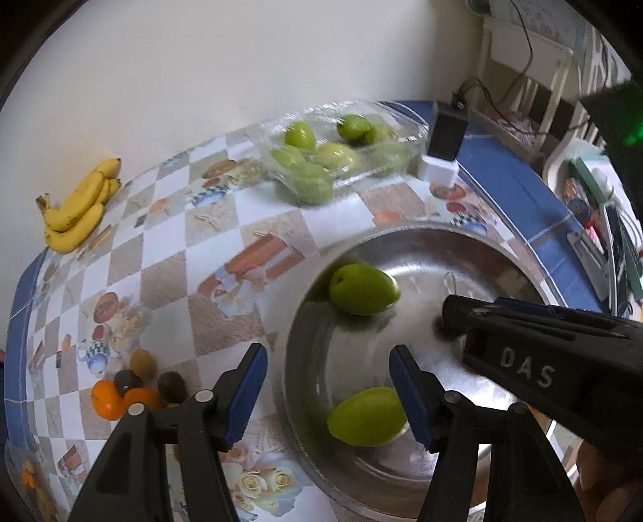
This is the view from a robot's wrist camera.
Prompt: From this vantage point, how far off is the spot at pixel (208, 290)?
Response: 8.3 inches

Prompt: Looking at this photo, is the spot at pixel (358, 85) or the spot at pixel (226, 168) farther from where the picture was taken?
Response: The spot at pixel (358, 85)

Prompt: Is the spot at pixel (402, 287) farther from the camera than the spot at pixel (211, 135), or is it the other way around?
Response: The spot at pixel (211, 135)

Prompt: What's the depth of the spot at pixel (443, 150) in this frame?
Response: 9.2 inches

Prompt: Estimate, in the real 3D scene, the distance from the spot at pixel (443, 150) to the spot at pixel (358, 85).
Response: 10.6 inches

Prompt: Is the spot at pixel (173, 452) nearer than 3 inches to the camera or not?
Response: No

